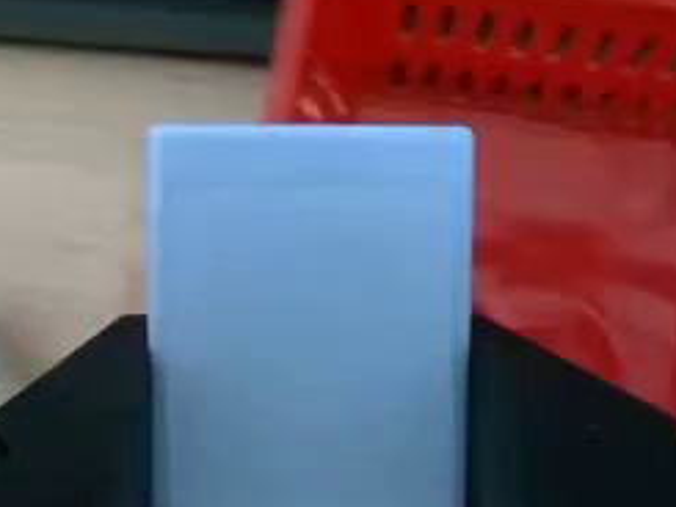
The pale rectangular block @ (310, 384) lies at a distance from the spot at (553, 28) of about 4.0 in.
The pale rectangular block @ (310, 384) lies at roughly 3.7 in from the camera.
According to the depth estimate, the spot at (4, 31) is 7.9 in from the camera.
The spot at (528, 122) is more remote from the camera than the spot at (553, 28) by 1.6 in.
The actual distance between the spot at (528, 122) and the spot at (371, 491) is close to 5.2 in.
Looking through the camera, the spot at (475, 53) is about 7.2 in away.
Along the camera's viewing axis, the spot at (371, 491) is 3.8 in out.
